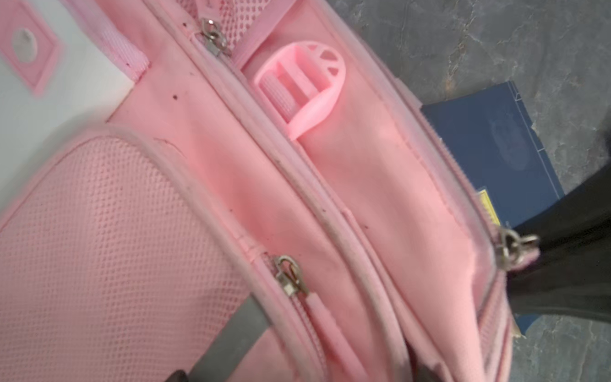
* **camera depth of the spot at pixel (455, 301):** 0.092 metres
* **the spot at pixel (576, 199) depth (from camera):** 0.098 metres
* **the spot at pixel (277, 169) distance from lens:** 0.109 metres
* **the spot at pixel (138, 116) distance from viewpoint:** 0.131 metres
